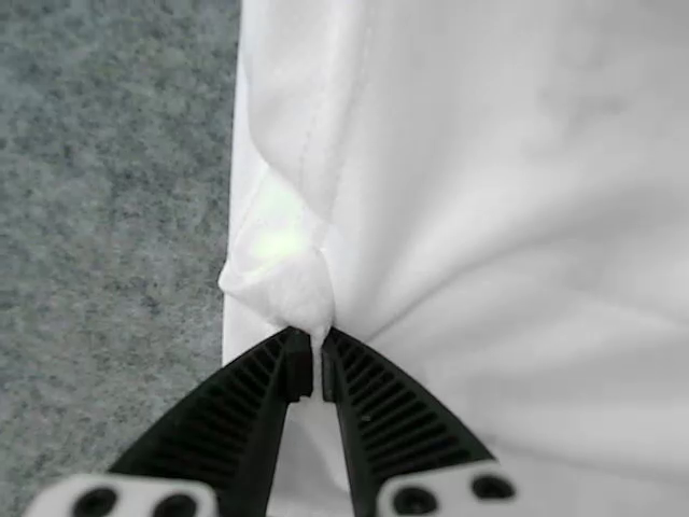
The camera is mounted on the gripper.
Find the real distance, not the image one, between point x=45, y=44 and point x=488, y=97. Answer in centimeters. Answer in JSON. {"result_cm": 9.9}
What's the distance to point x=430, y=137 from the camera position in centimeters? Answer in JSON. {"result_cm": 11.0}
I want to know how far point x=622, y=283 is from the camera. Answer in centimeters. Answer in JSON. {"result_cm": 11.4}
From this vantage point, how far off is point x=579, y=254 in centimeters? Answer in JSON. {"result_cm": 11.3}
Give me the range from the camera to point x=609, y=406. Answer in centimeters. Answer in JSON. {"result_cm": 12.0}
